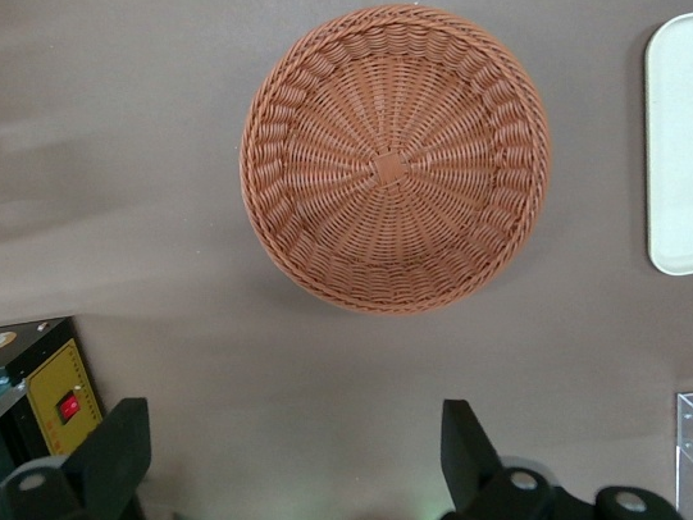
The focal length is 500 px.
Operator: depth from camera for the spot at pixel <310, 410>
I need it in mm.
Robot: ~615 mm
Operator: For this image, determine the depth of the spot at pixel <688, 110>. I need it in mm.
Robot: ~502 mm
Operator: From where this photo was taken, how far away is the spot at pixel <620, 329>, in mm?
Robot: ~577 mm
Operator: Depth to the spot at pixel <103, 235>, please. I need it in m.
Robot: ~0.547 m
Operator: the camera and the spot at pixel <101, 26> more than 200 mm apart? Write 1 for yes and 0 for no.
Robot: 1
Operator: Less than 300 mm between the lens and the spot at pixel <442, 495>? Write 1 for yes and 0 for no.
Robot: 0
